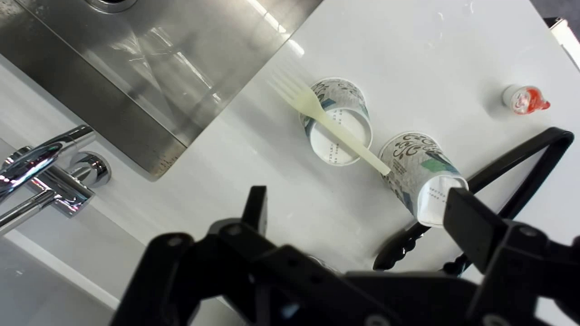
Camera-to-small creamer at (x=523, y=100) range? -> About 384 mm.
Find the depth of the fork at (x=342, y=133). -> About 320 mm.
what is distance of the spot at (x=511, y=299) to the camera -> About 77 mm.
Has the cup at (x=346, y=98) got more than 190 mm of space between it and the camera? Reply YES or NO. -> YES.
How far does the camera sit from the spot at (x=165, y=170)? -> About 478 mm.
